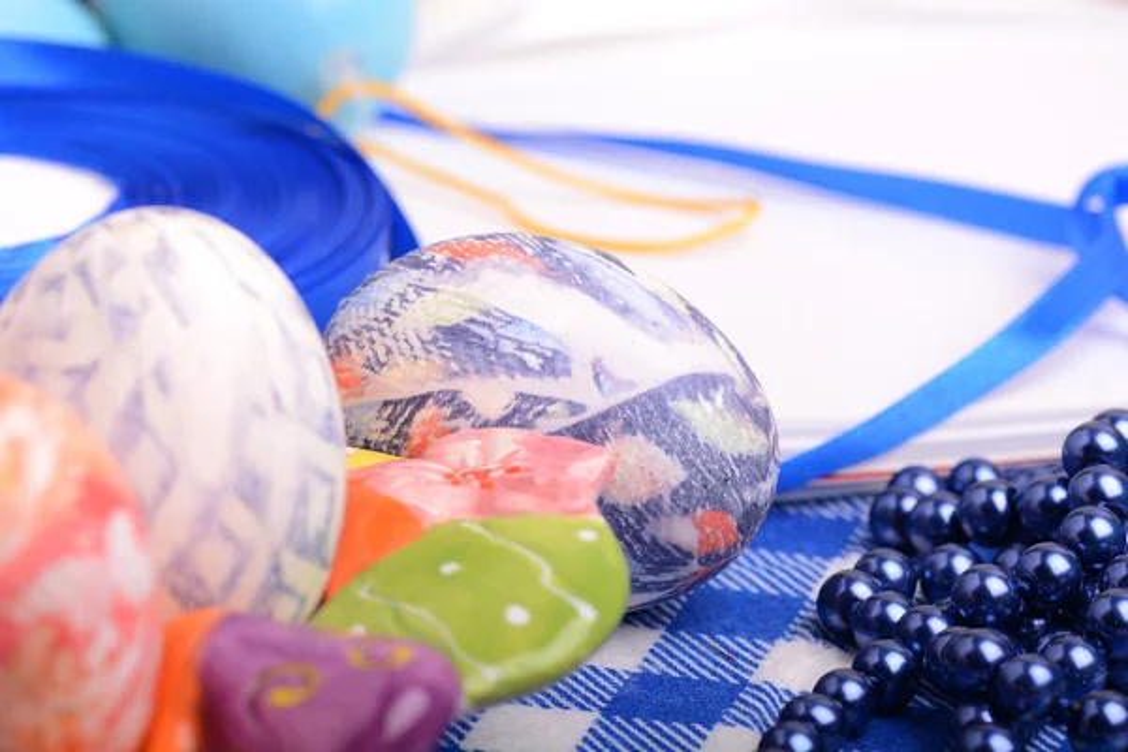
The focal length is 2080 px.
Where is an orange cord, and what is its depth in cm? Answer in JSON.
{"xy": [536, 168], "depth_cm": 38.5}
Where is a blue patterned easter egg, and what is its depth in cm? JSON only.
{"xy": [570, 386], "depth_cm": 22.9}
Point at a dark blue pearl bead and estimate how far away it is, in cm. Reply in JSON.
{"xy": [974, 660], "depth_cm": 23.3}
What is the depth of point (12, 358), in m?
0.198
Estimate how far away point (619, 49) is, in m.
0.448
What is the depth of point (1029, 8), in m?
0.461
